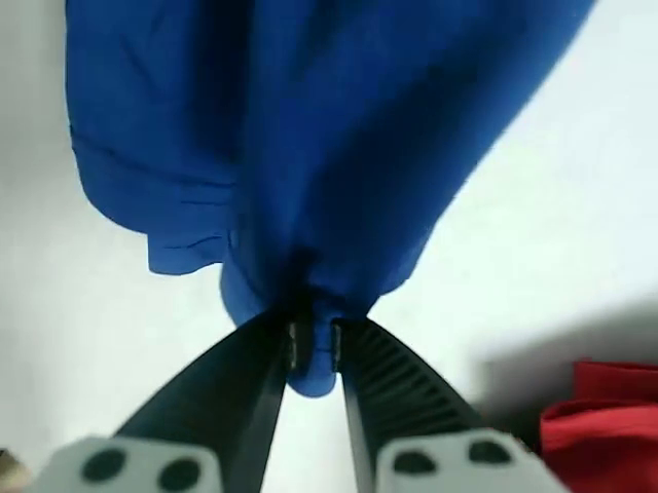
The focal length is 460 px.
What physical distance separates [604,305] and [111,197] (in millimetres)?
190

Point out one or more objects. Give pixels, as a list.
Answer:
- blue shirt (307, 154)

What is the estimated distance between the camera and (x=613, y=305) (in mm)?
187

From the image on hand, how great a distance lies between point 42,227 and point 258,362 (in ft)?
0.377

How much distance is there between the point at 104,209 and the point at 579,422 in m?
0.187

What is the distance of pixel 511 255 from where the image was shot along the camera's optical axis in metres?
0.178

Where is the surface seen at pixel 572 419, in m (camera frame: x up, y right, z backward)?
(-0.064, 0.086, -0.173)

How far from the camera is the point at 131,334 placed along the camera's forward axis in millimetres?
186

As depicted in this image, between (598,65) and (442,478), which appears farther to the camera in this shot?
(598,65)

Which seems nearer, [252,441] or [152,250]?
[252,441]

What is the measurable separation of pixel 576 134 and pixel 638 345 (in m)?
0.097

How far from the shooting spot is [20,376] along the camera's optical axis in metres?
0.191

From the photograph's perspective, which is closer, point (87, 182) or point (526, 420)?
point (87, 182)

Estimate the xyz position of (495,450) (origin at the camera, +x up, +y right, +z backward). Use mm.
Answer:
(-33, 25, -76)

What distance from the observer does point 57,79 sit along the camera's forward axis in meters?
0.151

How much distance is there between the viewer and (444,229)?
6.82 inches

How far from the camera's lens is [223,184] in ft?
0.514

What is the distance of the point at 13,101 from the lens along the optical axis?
15.3 centimetres
